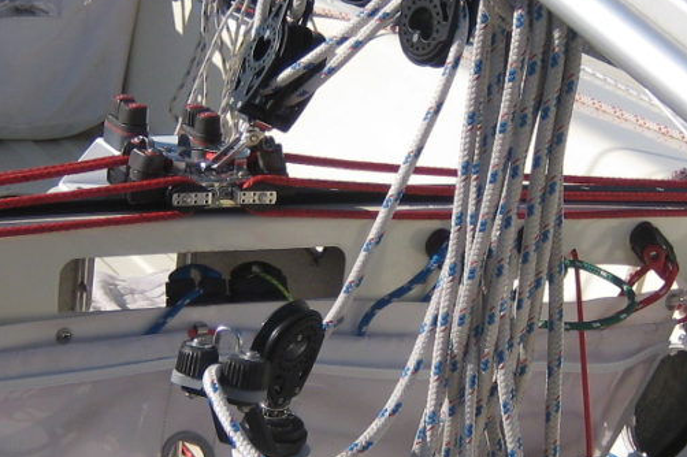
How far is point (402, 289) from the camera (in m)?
2.230
